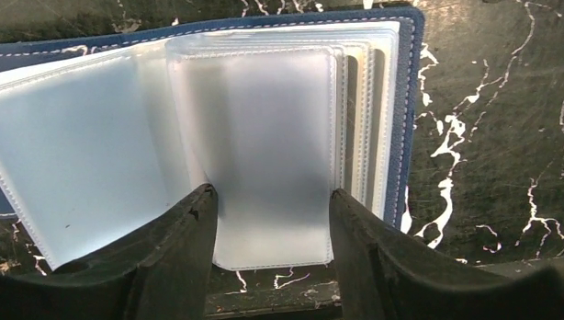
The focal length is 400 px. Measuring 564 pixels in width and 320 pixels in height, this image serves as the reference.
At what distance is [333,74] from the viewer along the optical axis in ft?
0.413

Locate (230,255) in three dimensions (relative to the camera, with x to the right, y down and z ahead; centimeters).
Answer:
(-2.2, 4.0, 16.8)

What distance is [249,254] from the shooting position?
0.168 meters

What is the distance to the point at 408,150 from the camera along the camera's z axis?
15.1 cm

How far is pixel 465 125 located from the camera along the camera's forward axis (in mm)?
159

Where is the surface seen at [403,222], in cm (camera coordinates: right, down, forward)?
(5.7, 2.9, 18.6)

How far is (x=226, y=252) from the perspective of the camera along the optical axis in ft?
0.548

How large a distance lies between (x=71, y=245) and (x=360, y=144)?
0.113 m

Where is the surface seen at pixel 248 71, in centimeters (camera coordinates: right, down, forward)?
(-1.1, -2.8, 12.5)

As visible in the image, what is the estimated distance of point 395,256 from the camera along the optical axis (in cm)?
8.3

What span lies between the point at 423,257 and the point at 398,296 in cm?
2.1

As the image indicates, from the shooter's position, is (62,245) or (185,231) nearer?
(185,231)

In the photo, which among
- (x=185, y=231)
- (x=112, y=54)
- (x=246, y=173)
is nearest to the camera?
(x=185, y=231)

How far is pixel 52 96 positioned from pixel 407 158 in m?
0.123

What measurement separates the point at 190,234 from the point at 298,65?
6.0cm

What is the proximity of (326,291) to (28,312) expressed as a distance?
187 mm

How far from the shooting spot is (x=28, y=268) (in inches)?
7.61

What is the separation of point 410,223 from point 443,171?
31mm

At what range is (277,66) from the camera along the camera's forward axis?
0.124 metres

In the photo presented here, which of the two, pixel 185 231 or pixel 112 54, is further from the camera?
pixel 112 54

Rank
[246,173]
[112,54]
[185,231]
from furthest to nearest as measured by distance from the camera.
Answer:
1. [246,173]
2. [112,54]
3. [185,231]

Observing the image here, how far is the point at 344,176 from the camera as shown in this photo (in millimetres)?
148
